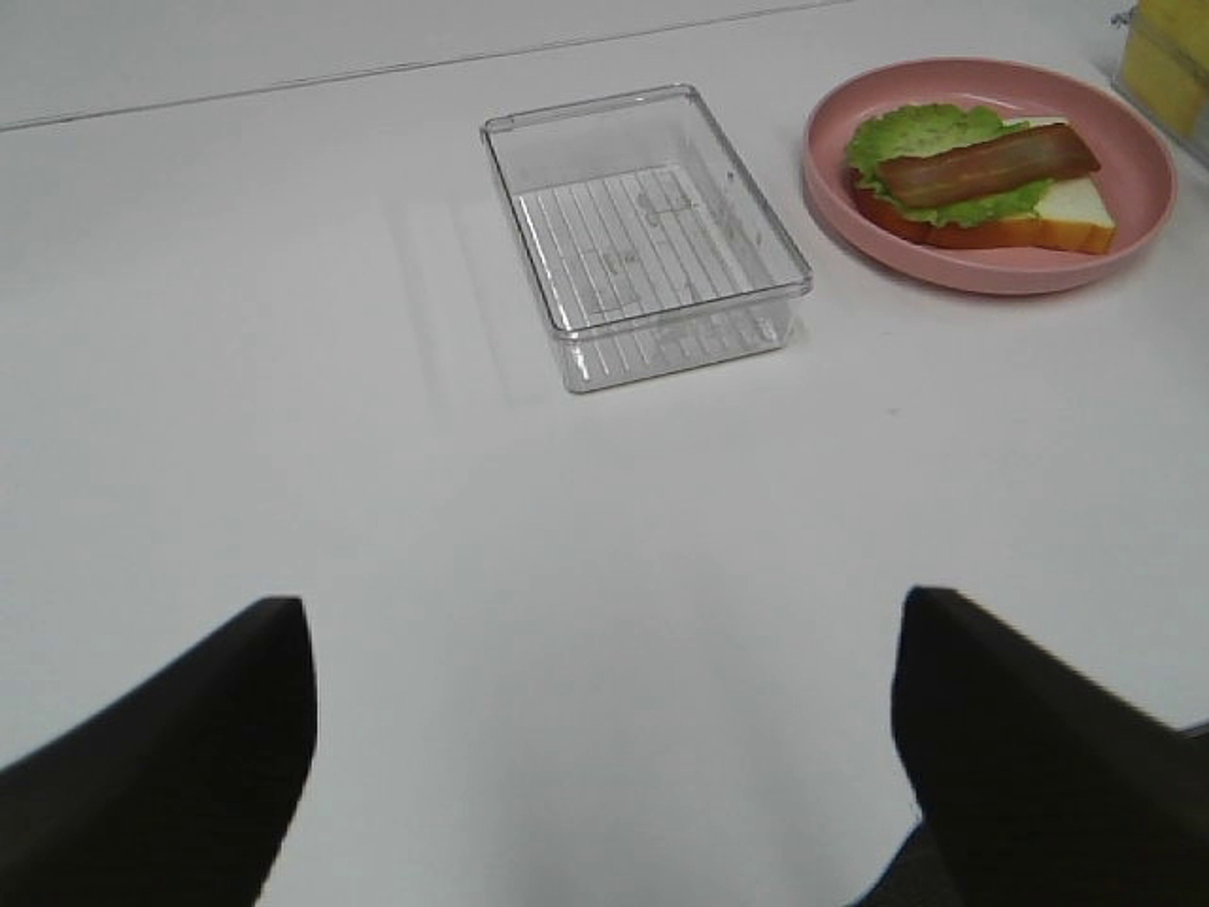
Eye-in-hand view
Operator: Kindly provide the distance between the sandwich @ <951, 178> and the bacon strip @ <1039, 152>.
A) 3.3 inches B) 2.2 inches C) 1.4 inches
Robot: B
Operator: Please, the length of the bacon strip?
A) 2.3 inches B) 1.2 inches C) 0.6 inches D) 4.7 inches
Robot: D
